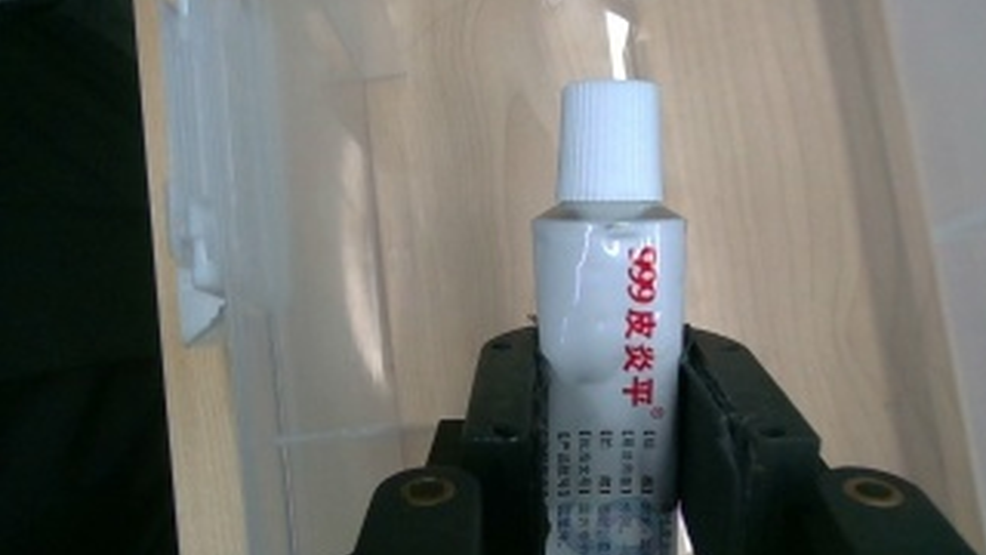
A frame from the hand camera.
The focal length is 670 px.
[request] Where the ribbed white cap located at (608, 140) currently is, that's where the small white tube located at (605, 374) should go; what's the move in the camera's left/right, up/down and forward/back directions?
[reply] right 0.1 cm; up 3.3 cm; forward 0.3 cm
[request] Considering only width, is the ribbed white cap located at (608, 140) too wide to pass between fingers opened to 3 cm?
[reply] no
